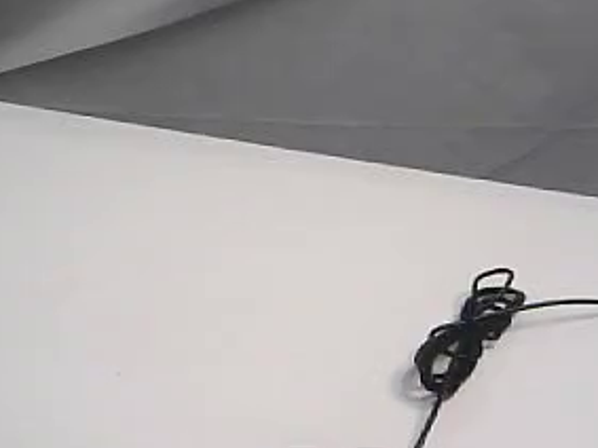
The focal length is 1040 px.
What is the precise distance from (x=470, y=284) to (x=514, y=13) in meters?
0.470

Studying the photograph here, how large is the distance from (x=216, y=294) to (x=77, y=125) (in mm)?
263

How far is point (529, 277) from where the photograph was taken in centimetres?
55.4

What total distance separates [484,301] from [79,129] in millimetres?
351

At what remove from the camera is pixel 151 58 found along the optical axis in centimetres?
108.1

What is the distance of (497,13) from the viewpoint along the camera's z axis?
955 mm

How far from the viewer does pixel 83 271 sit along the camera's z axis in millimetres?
558

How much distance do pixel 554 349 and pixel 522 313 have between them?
33 millimetres

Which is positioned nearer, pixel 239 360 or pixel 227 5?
pixel 239 360

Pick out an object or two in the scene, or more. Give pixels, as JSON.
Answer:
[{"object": "knotted cable", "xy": [461, 343]}]

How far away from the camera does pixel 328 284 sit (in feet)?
1.798

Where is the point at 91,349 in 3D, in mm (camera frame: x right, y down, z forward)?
(-97, 59, 489)

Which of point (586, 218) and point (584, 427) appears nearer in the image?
point (584, 427)

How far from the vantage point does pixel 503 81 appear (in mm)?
985

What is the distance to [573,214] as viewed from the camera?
2.054ft

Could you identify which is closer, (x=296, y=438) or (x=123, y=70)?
(x=296, y=438)

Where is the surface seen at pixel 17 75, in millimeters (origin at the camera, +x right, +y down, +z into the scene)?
(-300, -158, 1137)

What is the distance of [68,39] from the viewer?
3.532ft
